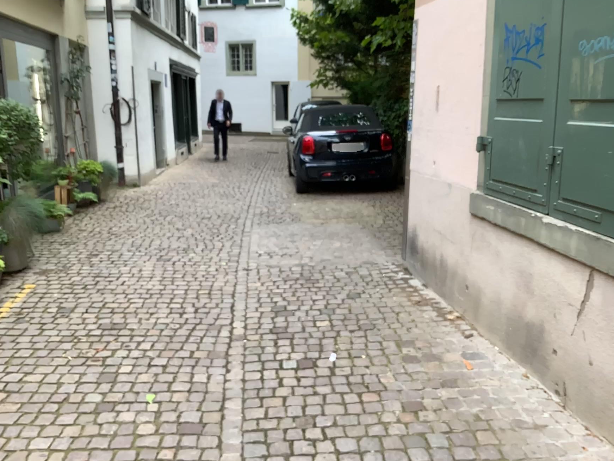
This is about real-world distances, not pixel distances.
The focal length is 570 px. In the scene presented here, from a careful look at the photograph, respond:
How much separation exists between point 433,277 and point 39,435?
297 centimetres

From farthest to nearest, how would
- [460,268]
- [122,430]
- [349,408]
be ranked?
[460,268] > [349,408] > [122,430]

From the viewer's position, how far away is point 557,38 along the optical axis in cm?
273

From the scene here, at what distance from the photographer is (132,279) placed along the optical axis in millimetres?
4744

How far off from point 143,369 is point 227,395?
1.94 feet

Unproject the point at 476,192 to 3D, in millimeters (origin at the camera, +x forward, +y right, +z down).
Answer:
(3644, 1075, -244)

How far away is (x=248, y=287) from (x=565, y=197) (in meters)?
2.66

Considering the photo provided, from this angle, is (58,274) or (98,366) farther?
(58,274)

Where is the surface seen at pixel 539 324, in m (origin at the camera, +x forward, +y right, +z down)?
(2.98, 1.20, 0.48)

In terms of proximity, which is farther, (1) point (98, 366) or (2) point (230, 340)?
(2) point (230, 340)

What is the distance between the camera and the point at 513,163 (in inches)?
125

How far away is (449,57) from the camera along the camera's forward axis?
3959mm

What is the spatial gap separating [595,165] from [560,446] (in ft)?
4.00

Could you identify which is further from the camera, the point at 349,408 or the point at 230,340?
the point at 230,340

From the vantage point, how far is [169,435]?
2576 millimetres

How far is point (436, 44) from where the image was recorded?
4.19 meters

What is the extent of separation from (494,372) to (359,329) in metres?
0.92

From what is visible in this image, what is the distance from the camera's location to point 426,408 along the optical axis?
2.80 meters

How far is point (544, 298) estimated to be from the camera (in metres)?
2.92

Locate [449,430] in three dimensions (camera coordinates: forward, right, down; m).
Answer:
(2.62, 0.65, 0.91)

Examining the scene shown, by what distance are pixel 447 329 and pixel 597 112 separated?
1.75 meters

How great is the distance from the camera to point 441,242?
426 cm

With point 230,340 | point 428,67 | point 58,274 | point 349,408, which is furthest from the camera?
point 58,274
